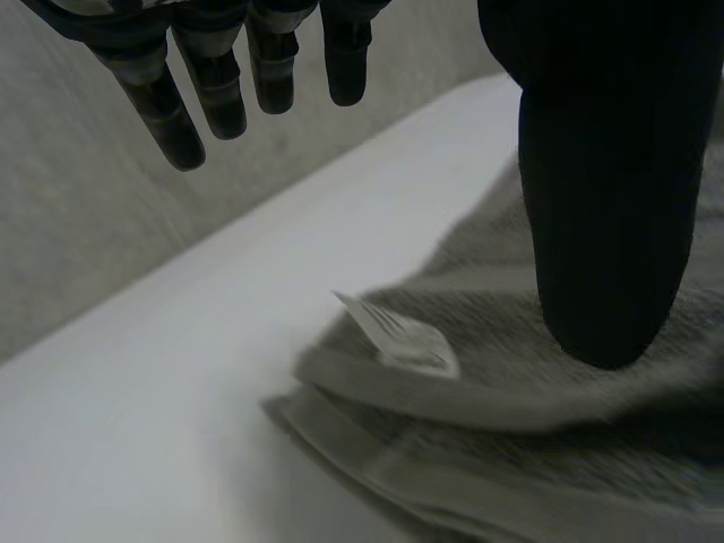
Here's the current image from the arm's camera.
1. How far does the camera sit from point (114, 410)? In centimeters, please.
31.9 centimeters
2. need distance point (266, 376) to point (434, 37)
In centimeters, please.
80.2 centimeters
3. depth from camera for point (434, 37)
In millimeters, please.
861 millimeters
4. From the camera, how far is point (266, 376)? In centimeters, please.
29.5 centimeters
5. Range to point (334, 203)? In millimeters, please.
549 millimeters
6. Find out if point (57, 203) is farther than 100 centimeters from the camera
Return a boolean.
false
